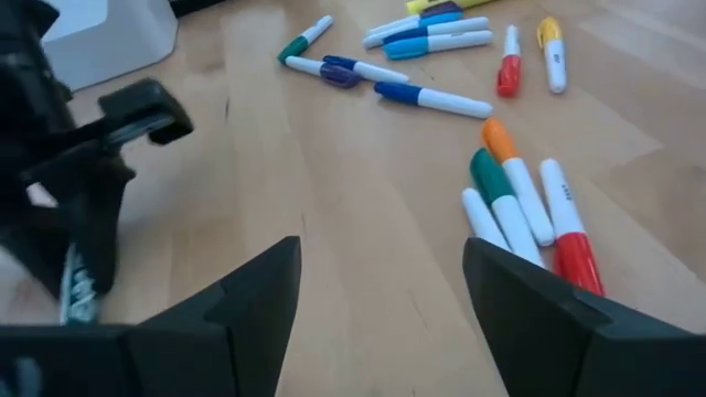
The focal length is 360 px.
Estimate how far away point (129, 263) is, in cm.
22.3
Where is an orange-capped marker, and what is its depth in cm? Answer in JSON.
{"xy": [499, 143], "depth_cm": 20.4}
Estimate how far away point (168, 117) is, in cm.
21.3
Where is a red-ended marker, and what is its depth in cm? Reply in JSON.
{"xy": [577, 270], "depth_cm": 14.9}
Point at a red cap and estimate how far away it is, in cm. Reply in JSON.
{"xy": [509, 75], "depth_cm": 24.5}
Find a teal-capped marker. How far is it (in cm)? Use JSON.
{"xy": [489, 175], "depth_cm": 19.1}
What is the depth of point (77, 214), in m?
0.204
